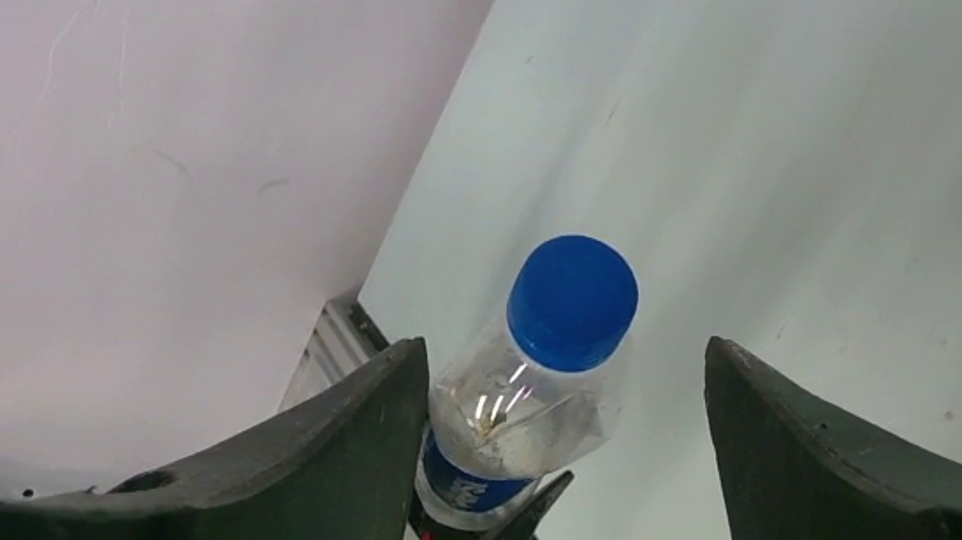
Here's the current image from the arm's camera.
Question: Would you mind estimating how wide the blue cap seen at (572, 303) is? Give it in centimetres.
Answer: 2.8 centimetres

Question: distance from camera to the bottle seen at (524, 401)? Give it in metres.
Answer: 0.202 metres

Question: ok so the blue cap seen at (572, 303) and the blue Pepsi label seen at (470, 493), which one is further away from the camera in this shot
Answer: the blue Pepsi label

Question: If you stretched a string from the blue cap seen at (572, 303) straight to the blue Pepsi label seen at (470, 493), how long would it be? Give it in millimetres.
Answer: 140 millimetres

